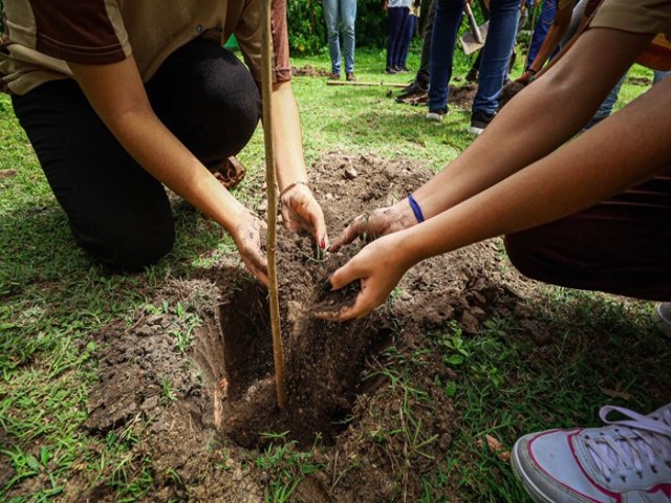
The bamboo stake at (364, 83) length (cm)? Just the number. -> 68
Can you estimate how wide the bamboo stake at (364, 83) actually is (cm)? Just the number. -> 3
